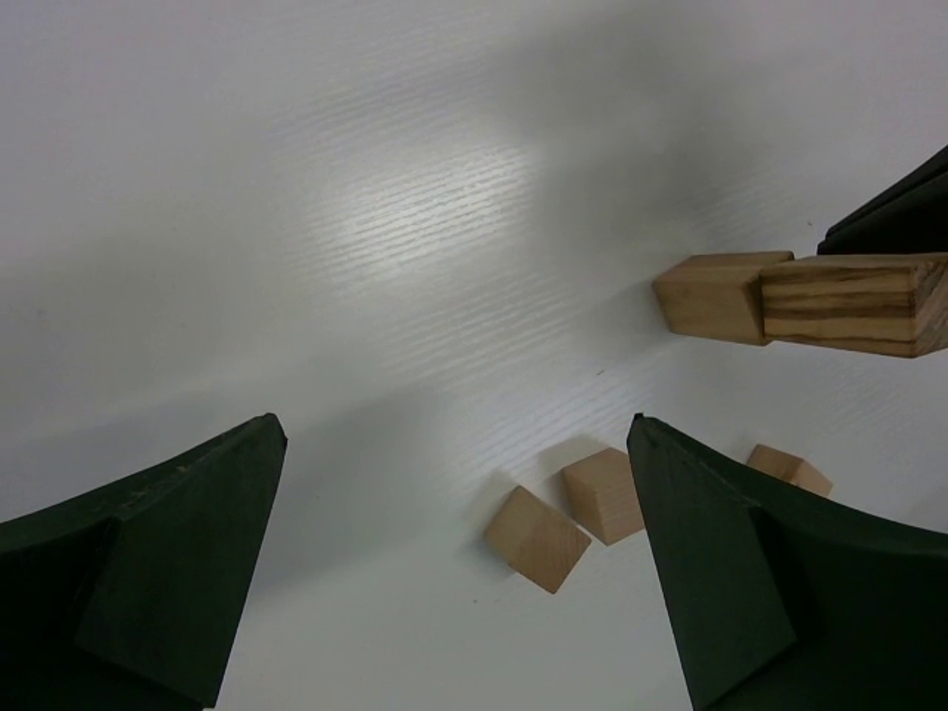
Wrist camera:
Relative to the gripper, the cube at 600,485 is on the right.
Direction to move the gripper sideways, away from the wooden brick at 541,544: left.
